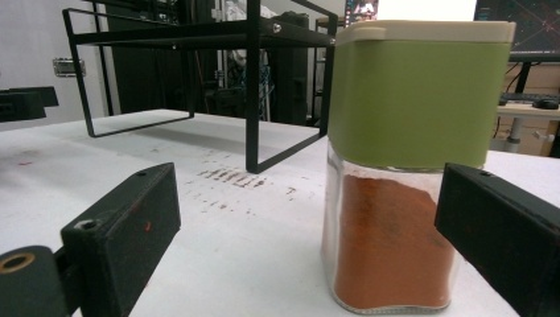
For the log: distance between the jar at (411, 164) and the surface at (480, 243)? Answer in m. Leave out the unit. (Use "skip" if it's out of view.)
0.037

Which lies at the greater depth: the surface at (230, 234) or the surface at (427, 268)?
surface at (230, 234)

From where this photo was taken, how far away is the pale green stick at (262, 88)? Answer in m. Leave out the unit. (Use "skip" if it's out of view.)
skip

